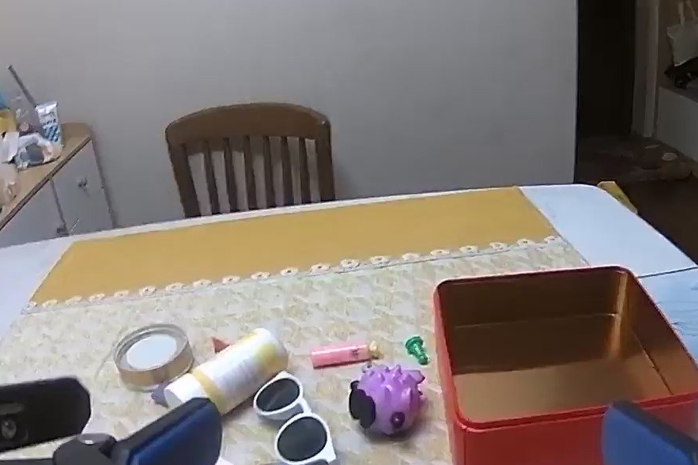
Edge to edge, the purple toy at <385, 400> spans 5.4 cm.
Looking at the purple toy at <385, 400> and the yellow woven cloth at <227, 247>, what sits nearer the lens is the purple toy.
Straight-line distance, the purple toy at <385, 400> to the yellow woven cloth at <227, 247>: 40.3 cm.
